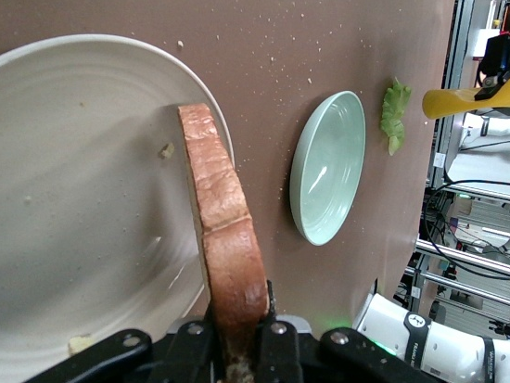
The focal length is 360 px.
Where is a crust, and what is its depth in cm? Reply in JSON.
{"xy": [222, 236], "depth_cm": 12.3}
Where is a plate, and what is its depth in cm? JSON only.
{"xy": [60, 217], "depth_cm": 18.3}
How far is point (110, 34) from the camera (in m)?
0.200
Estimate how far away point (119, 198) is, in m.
0.212
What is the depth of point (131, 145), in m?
0.214
